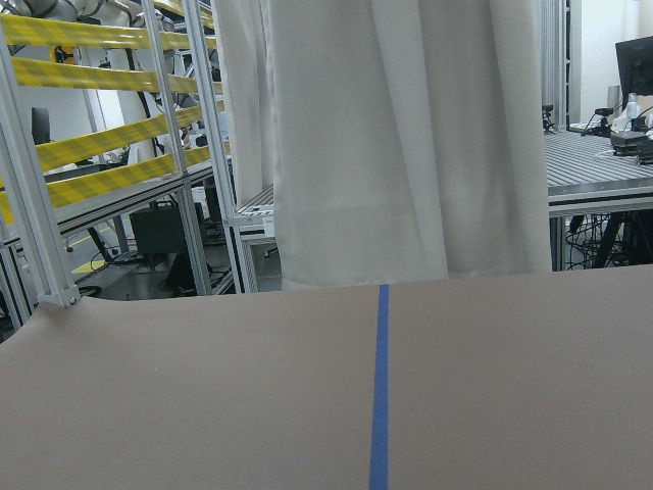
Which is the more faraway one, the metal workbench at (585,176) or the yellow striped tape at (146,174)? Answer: The yellow striped tape.
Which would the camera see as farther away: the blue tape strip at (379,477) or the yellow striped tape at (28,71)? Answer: The yellow striped tape.
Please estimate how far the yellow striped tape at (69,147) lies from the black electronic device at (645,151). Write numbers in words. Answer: One hundred sixty-eight centimetres.
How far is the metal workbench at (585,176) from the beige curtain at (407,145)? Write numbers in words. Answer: Forty-six centimetres.
